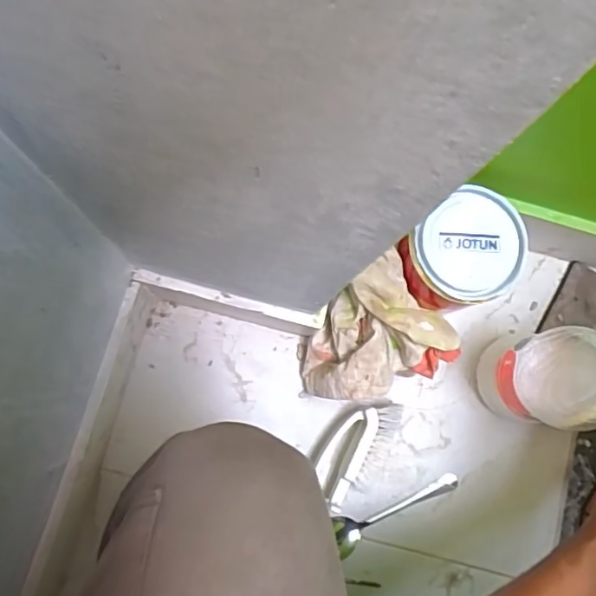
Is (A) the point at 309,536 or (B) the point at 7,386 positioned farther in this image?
(B) the point at 7,386

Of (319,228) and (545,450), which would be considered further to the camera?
(545,450)

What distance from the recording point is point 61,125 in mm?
200

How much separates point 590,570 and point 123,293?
1.439ft

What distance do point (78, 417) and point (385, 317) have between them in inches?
11.23

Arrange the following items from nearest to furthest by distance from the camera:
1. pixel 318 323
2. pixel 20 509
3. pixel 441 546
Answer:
pixel 20 509 < pixel 318 323 < pixel 441 546

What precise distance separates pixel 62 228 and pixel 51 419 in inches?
6.22

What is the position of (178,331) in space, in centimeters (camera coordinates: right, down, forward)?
(-12.8, 3.6, 59.5)

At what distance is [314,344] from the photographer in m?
0.567

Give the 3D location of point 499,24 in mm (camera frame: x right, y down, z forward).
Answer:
(36, -49, 99)

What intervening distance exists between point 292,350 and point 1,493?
0.318 m

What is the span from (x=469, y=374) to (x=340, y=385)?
0.568 ft

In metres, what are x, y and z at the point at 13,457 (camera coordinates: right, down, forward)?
(-0.179, 0.101, 0.348)

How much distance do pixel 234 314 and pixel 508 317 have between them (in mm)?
312

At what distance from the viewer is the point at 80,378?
0.439 meters

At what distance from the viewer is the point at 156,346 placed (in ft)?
1.929

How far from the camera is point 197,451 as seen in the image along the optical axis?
11.00 inches

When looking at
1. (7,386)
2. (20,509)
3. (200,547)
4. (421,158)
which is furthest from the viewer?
(20,509)

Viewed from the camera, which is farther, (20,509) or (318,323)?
(318,323)

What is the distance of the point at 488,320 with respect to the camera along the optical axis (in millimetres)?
629

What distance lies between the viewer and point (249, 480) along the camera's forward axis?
0.258 m

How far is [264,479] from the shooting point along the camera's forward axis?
259 millimetres

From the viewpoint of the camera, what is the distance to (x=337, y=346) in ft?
1.795
